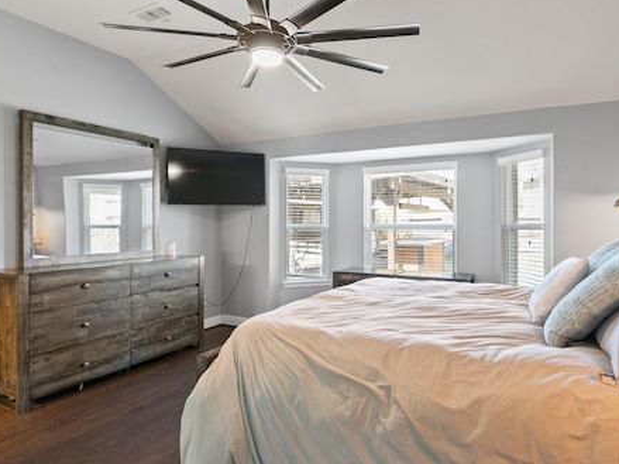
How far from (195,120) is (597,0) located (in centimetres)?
415

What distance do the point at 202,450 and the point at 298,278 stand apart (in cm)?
359

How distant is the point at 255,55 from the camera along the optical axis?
85.1 inches

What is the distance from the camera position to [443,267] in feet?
15.8

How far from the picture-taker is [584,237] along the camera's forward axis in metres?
3.32

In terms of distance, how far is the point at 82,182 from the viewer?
3861 millimetres

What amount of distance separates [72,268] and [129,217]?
3.21 feet

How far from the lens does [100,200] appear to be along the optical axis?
4013mm

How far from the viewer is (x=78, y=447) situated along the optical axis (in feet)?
8.29

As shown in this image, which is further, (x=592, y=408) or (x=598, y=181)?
(x=598, y=181)

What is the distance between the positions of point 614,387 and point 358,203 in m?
4.22

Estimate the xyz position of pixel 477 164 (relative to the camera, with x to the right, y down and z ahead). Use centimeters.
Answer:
(198, -79, 451)

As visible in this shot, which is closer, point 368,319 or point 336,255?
point 368,319

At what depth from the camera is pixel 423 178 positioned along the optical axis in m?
4.90

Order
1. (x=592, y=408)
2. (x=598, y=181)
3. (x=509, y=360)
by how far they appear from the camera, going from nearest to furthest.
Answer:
(x=592, y=408)
(x=509, y=360)
(x=598, y=181)

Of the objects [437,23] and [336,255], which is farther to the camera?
[336,255]

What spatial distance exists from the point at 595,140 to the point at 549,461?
10.1 feet

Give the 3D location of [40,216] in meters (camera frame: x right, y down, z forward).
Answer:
(-2.23, -0.13, 3.56)

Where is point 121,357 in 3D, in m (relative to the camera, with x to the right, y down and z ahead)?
(-1.59, 1.08, 3.64)

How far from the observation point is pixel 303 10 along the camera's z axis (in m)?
1.94

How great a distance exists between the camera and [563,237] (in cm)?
339

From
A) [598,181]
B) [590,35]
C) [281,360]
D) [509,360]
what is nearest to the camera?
[509,360]

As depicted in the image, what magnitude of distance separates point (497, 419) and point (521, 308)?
1.13 meters
